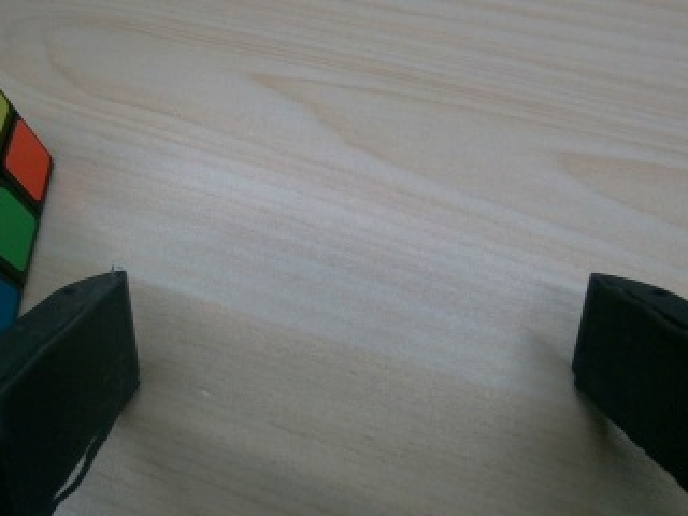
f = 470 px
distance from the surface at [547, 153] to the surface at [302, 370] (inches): 3.4
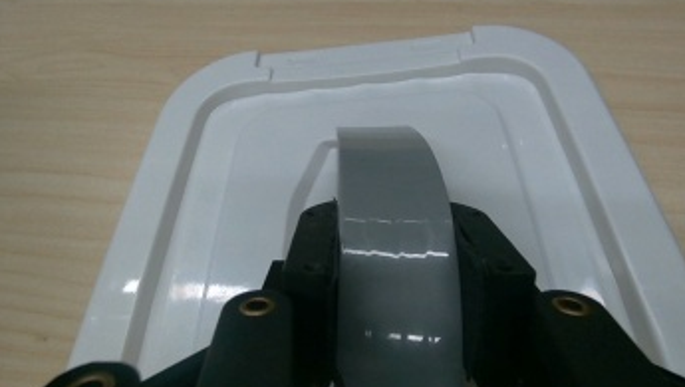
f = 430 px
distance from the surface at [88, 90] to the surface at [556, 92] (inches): 8.5
